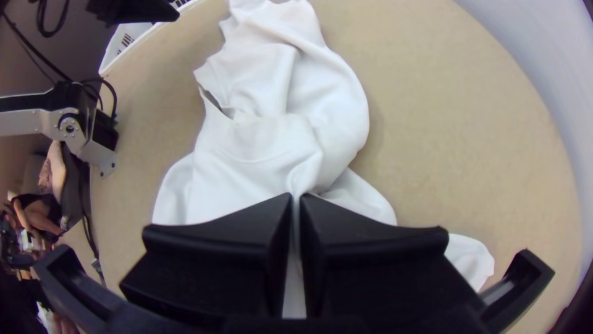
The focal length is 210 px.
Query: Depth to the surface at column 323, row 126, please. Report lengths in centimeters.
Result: The photo places the surface at column 323, row 126 at a depth of 16.1 centimetres.
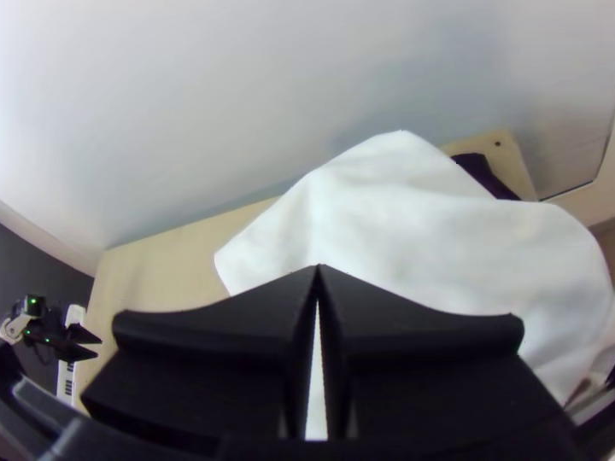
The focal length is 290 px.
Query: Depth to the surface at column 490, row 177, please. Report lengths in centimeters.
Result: The photo places the surface at column 490, row 177 at a depth of 25.2 centimetres.
